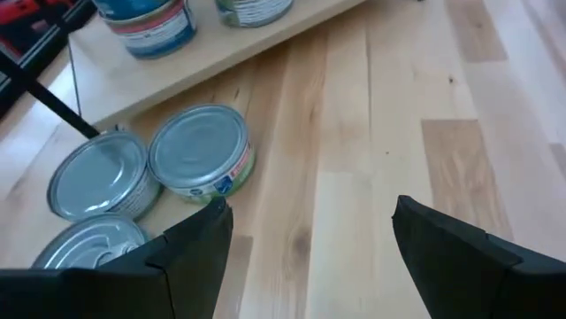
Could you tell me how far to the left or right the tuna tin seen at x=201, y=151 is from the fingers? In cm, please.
Left: 7.9 cm

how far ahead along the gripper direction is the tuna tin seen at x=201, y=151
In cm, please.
~12.4 cm

